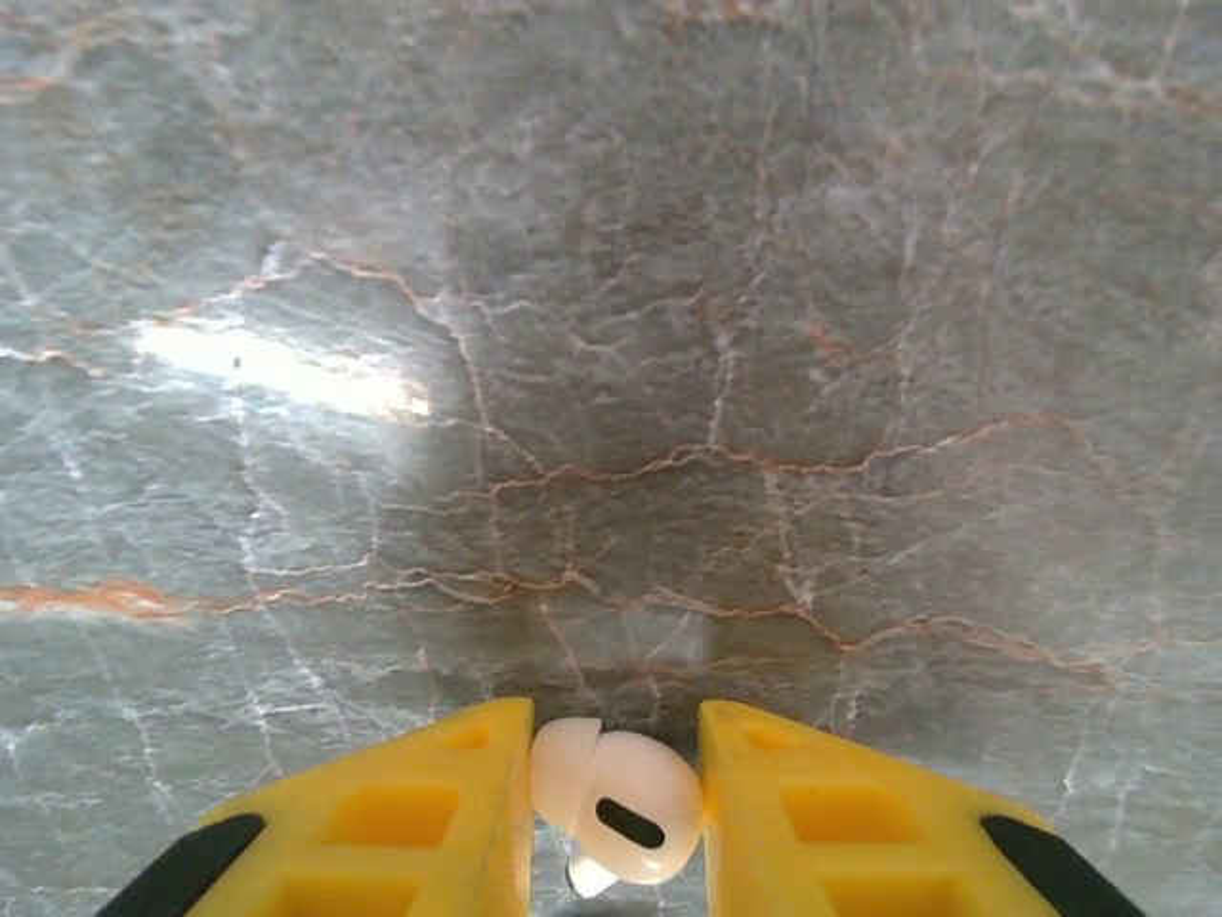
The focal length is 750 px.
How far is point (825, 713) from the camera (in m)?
0.091
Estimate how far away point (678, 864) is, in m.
0.086
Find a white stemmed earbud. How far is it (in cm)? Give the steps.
Position in the image: (617, 791)
Edge pixels: (616, 732), (616, 879)
Size in the image = 879 − 732 = 147 px
Actual size ≈ 1.6 cm
Distance from the camera = focal length × actual size / size in the image = 750 × 1.6 / 147 = 8.2 cm
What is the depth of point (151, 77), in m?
0.061
